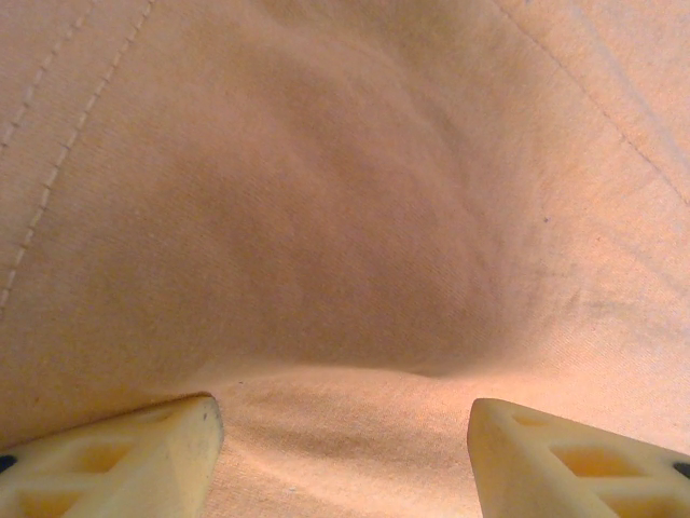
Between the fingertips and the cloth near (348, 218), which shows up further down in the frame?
The fingertips are further down in the frame.
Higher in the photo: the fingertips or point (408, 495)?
In the photo, the fingertips appear higher than point (408, 495).
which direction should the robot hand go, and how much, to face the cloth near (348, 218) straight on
0.1 cm right and 4.0 cm up should do it.
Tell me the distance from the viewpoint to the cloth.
Roughly 9.3 cm.
